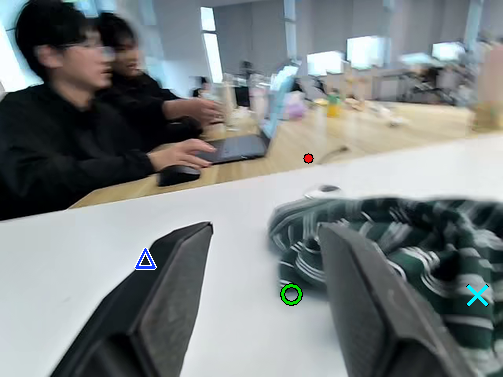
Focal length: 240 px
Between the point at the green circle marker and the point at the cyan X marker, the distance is 11 cm.
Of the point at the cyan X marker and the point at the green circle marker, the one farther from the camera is the point at the green circle marker.
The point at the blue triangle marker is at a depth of 7 cm.
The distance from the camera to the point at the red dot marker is 50 cm.
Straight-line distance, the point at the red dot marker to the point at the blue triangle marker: 47 cm.
